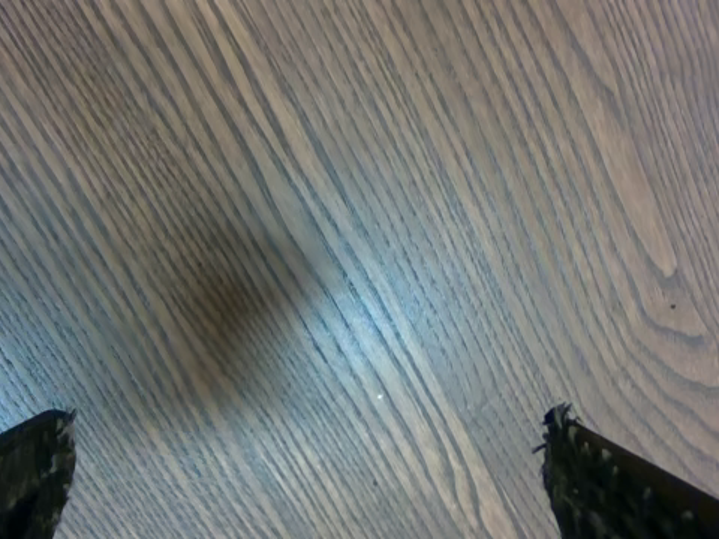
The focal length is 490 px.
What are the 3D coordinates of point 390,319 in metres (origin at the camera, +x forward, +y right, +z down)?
(0.184, 0.011, 0.019)

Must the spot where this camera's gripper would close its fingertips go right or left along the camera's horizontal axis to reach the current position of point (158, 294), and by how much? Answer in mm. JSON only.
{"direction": "left", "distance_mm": 56}

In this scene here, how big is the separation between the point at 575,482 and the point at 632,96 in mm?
183

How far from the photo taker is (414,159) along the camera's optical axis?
18.1 cm

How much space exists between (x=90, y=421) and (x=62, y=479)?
71mm

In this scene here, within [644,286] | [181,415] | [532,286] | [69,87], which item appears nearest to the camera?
[69,87]

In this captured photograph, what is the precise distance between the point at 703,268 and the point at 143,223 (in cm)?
24.4

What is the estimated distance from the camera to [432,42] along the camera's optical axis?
17.9 cm

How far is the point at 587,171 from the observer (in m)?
0.209

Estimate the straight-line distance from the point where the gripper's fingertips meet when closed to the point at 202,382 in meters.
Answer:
0.080

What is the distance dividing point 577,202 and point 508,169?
36 millimetres

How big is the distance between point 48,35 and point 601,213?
0.700 ft

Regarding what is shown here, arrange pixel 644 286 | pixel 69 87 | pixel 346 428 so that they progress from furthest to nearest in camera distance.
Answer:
pixel 644 286 > pixel 346 428 > pixel 69 87

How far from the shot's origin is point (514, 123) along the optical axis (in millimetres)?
195

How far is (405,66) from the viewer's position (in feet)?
0.578

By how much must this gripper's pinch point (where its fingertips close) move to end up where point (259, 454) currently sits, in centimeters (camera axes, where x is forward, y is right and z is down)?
(7.6, -2.6, 3.2)

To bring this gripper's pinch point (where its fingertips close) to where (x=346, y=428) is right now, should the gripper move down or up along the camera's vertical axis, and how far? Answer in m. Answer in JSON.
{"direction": "down", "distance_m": 0.026}

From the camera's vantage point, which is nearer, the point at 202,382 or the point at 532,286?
the point at 202,382

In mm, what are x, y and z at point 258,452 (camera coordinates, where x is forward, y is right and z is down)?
(171, -36, 65)

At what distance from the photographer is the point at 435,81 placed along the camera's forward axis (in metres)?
0.181

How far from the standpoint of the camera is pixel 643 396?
233 mm

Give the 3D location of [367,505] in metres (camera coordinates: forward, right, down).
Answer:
(0.188, 0.003, 0.091)

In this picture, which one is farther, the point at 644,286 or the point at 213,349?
the point at 644,286

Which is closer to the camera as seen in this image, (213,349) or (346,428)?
(213,349)

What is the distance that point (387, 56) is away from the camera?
173 millimetres

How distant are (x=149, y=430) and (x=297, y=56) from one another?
0.135 metres

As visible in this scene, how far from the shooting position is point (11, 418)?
0.463 ft
